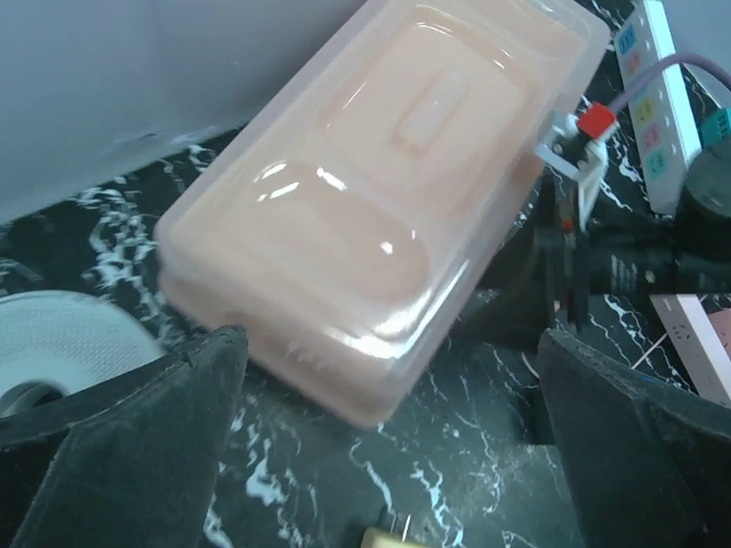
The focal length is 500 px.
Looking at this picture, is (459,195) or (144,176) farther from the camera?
(144,176)

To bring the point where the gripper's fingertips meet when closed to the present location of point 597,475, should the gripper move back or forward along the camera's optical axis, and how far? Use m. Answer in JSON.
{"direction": "back", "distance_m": 0.047}

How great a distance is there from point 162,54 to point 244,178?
20.2 centimetres

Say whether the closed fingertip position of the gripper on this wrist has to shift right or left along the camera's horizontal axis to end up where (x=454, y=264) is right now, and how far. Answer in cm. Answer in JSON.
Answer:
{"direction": "right", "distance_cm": 5.3}

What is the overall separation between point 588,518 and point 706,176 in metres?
0.256

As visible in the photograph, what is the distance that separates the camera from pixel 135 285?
1.643ft

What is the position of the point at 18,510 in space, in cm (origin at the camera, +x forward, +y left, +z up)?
(6.4, 4.4, -3.0)

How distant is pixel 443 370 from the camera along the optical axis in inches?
20.76

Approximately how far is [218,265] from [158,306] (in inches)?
8.62

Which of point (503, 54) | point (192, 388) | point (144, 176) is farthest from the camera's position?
point (144, 176)

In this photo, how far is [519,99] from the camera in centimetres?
39.1

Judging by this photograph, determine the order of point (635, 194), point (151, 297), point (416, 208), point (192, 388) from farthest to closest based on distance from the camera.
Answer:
point (635, 194)
point (151, 297)
point (416, 208)
point (192, 388)

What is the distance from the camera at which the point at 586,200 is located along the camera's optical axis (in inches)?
13.16

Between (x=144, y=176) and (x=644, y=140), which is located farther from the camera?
(x=644, y=140)

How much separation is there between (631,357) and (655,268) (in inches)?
11.30

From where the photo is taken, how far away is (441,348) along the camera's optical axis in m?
0.536

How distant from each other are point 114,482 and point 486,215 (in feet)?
1.006

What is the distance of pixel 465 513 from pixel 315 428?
0.565 ft

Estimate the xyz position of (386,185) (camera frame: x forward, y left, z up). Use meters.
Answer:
(0.343, -0.015, 0.061)

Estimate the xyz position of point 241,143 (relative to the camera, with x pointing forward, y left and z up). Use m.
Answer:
(0.334, 0.081, 0.087)

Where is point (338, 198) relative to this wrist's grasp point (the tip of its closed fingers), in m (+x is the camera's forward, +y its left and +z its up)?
(0.184, 0.025, 0.070)

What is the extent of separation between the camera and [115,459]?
0.085m

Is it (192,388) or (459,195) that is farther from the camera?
(459,195)

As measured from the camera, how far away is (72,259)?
500mm

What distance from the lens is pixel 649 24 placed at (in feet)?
2.159

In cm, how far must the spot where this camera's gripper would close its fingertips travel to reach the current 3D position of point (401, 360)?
16.1

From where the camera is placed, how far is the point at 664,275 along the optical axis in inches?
13.00
